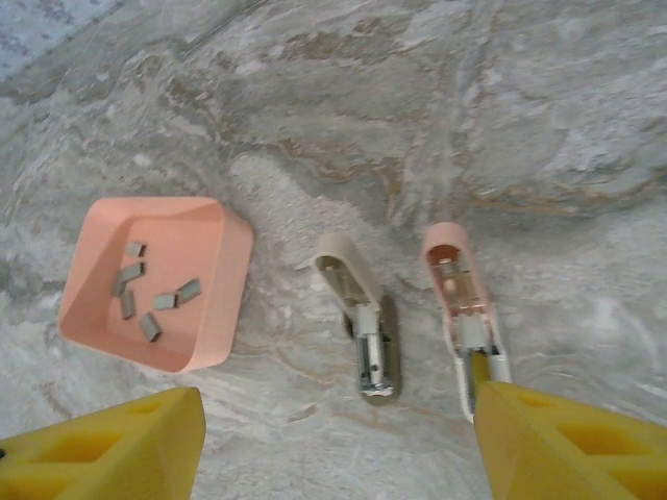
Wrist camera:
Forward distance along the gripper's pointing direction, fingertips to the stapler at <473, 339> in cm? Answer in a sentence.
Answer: To be level with the stapler at <473, 339>, the gripper must still advance 11 cm.
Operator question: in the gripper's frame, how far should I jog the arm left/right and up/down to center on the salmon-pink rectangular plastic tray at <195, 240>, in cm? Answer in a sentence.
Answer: To line the gripper up with the salmon-pink rectangular plastic tray at <195, 240> in its own frame, it should move 12 cm left and 7 cm down.
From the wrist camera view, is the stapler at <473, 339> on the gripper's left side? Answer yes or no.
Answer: no
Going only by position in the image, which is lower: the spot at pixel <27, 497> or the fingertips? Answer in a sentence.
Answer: In the image, the spot at pixel <27, 497> appears lower than the fingertips.
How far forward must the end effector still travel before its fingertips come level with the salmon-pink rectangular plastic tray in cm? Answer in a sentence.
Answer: The forward offset of the salmon-pink rectangular plastic tray from the gripper's fingertips along the tool axis is 26 cm.
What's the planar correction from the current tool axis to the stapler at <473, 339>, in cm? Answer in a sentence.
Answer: The alignment correction needed for the stapler at <473, 339> in the gripper's frame is 7 cm right and 6 cm down.
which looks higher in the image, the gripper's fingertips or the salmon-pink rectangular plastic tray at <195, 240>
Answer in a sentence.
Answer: The salmon-pink rectangular plastic tray at <195, 240> is higher in the image.
